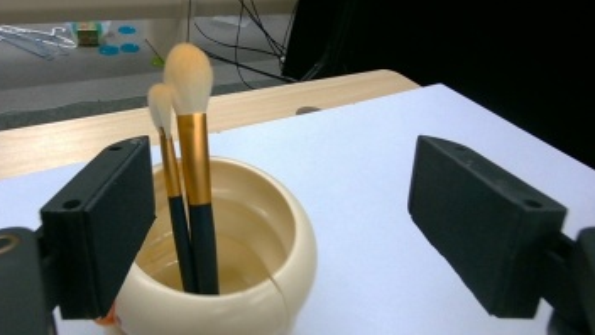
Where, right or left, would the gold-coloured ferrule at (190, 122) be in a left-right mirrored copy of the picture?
right
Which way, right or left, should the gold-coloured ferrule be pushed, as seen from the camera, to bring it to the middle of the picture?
right
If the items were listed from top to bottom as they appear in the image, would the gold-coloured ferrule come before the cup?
yes
